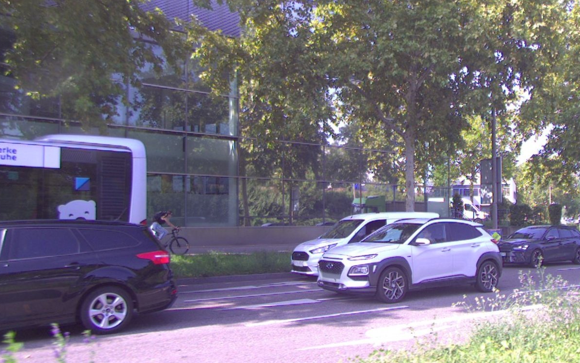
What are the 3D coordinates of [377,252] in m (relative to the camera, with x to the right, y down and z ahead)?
(1.59, 1.24, 8.43)

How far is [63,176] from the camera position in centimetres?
1103

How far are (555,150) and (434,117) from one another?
36.3 feet

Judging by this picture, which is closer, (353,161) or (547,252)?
(547,252)

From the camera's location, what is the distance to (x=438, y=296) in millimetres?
8863

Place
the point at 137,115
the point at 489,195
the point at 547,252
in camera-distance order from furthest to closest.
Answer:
the point at 137,115
the point at 489,195
the point at 547,252

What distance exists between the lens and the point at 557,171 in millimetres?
26014

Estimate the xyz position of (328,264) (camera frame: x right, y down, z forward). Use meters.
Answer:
(0.74, 1.51, 8.96)

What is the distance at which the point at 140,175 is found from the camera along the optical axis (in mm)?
9564

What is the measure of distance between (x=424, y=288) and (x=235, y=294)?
3961 mm

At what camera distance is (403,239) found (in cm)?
890

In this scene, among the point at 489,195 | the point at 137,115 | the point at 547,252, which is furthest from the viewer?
the point at 137,115

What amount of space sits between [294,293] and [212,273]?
13.3 ft

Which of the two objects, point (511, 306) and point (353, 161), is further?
point (353, 161)

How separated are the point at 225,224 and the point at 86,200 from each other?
51.4 feet

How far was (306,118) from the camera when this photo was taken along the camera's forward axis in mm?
15559

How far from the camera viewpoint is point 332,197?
70.5 m

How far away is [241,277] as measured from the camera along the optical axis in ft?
42.9

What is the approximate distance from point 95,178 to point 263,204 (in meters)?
56.5

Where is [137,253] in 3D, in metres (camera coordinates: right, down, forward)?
(-2.08, 0.97, 6.83)

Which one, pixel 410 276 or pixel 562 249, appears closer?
pixel 410 276

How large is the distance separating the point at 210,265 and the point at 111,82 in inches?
206

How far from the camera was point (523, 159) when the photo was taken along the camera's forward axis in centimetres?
2675
